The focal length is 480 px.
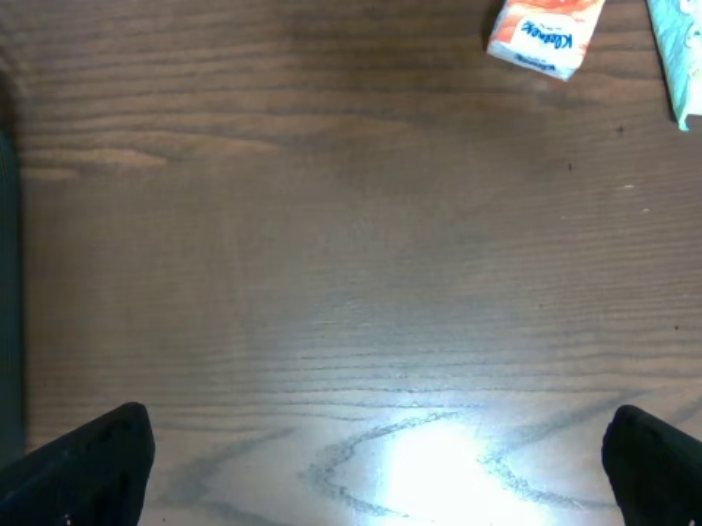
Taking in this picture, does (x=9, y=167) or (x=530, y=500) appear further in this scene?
(x=9, y=167)

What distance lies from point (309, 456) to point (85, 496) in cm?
25.2

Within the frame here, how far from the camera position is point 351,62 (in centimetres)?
30.6

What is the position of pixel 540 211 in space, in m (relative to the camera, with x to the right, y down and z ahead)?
(0.120, -0.033, 0.294)

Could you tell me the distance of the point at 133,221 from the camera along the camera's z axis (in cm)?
32.5

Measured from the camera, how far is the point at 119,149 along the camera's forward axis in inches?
12.80

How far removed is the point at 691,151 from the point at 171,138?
0.332 metres

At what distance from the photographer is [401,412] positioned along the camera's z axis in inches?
12.14

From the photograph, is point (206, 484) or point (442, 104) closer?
point (442, 104)

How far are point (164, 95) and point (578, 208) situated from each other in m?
0.279

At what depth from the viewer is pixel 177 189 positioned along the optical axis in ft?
1.054

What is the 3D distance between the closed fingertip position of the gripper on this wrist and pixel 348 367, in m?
0.219

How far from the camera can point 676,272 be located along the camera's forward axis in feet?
0.937

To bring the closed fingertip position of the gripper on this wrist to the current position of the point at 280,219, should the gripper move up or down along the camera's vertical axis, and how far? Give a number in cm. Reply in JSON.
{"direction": "up", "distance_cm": 6.2}

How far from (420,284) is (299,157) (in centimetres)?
11.4

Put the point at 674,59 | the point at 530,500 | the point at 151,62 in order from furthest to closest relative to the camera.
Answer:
the point at 151,62
the point at 530,500
the point at 674,59

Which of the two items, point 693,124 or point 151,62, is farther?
point 151,62

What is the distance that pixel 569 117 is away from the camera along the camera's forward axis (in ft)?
0.953

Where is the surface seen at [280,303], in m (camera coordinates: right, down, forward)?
(-0.046, 0.027, 0.316)

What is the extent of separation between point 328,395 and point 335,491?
65 millimetres

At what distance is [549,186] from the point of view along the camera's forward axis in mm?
293

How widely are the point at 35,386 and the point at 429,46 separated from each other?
351 mm

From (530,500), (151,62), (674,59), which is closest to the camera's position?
(674,59)

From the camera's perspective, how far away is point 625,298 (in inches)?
11.41

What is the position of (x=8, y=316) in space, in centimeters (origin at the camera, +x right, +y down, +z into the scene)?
(-22.4, 3.5, 32.0)

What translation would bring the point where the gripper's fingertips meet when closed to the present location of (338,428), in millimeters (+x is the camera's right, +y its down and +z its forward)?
(-12, 76, 219)

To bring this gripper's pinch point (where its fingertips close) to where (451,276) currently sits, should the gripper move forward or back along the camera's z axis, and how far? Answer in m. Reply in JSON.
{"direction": "forward", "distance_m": 0.207}
